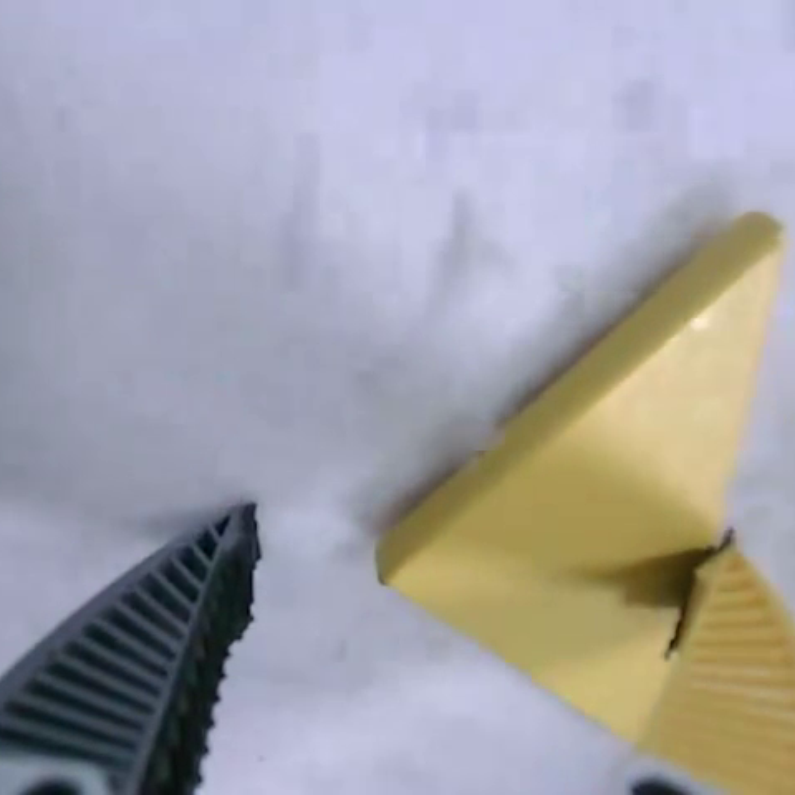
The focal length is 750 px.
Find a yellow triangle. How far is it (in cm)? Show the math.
Position in the image: (592, 481)
Endpoints: (500, 653), (779, 227)
Span in pixels = √((779 − 500)² + (653 − 227)²) = 509 px
Real span ≈ 7.2 cm
Distance from the camera = focal length × real span ÷ span in pixels = 750 × 7.2 ÷ 509 = 10.6 cm
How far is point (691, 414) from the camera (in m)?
0.101
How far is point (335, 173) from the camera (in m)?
0.092
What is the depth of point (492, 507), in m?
0.107
